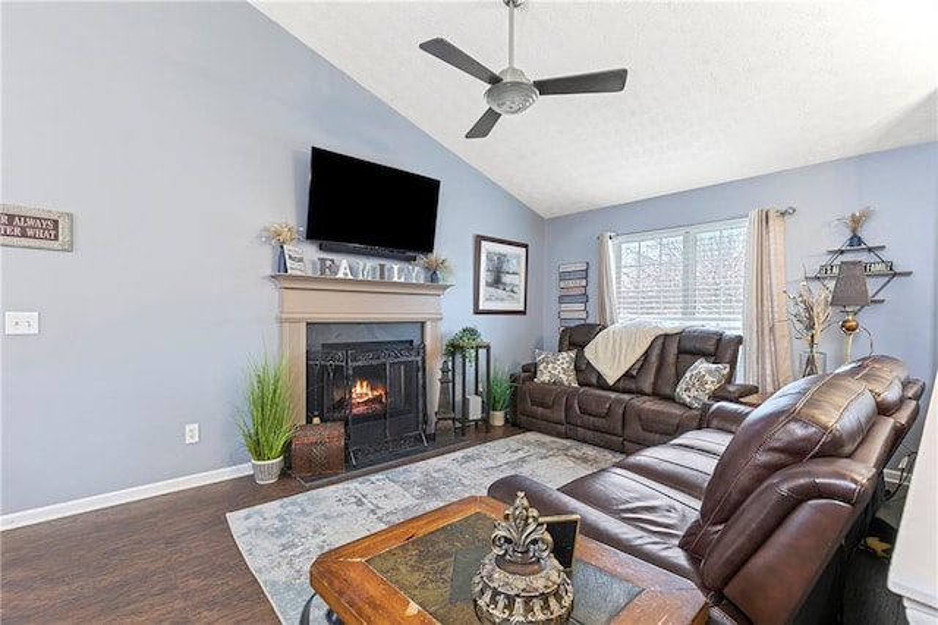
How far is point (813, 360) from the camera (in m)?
3.350
